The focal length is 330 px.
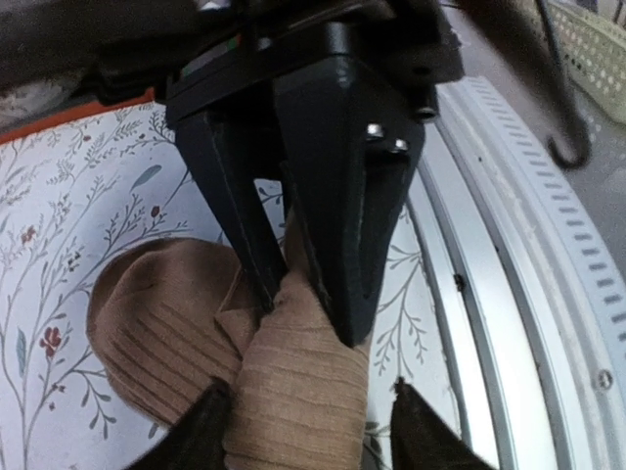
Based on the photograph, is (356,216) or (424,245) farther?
(424,245)

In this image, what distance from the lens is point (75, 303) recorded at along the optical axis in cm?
13.8

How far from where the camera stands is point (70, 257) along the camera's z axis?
0.156 meters

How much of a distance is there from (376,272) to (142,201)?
146 millimetres

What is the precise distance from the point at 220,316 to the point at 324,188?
0.073 meters

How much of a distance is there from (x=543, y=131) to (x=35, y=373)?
1.236 feet

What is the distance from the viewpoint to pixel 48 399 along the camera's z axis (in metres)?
0.106

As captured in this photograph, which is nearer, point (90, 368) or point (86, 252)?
point (90, 368)

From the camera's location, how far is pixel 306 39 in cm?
6.9

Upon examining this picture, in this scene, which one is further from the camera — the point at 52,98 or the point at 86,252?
the point at 86,252

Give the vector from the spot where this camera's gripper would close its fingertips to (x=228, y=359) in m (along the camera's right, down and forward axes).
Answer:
(-0.031, -0.004, 0.022)

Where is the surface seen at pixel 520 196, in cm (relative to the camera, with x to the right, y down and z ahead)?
(13.0, -2.1, 17.6)

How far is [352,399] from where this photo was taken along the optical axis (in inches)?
3.30

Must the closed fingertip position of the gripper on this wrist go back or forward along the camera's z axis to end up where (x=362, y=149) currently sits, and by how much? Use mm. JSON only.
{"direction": "back", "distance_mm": 19}

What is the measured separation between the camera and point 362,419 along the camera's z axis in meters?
0.084

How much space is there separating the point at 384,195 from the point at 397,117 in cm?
2.7

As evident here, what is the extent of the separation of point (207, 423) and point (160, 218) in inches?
4.99

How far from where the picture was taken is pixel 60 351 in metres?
0.122

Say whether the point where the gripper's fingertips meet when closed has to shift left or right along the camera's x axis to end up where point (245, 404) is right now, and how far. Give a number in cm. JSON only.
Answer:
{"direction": "left", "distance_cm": 1.8}

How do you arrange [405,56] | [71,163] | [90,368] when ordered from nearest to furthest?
[405,56]
[90,368]
[71,163]

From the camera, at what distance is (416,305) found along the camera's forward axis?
0.138 m

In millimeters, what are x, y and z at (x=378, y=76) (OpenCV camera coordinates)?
(17, -38, 76)

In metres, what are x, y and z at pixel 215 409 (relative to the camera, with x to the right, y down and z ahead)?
(-0.025, 0.048, 0.078)

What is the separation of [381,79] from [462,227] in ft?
0.369

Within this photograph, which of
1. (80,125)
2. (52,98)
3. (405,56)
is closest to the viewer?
(52,98)

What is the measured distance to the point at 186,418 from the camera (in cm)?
7.0

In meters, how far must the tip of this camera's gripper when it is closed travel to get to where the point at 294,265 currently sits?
0.042
